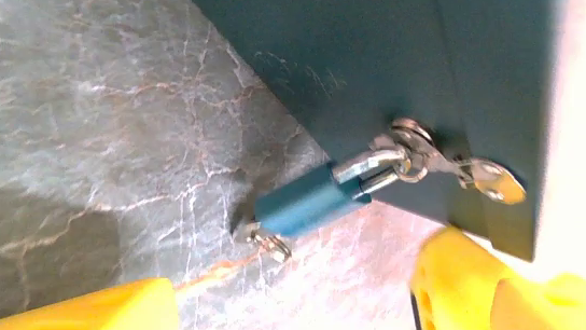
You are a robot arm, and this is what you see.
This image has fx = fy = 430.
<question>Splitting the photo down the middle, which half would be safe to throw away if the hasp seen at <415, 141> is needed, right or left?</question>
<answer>Left.</answer>
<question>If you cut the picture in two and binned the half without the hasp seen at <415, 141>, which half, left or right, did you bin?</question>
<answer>Left.</answer>
